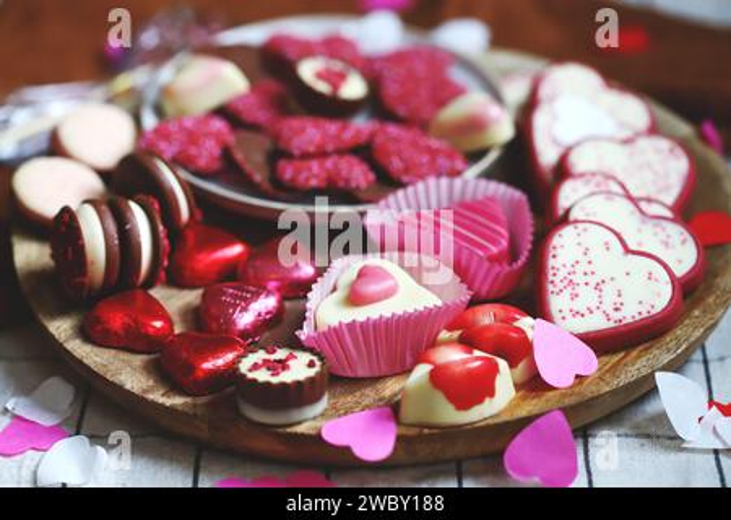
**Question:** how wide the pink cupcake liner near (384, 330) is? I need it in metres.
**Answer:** 0.047 m

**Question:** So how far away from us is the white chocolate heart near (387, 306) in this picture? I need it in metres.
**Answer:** 0.444 m

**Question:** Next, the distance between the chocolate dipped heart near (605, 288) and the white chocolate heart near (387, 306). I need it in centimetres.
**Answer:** 6.5 cm

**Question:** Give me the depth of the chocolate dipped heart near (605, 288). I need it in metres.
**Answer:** 0.459 m

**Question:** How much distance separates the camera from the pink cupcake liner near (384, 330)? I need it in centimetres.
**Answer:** 43.9 cm

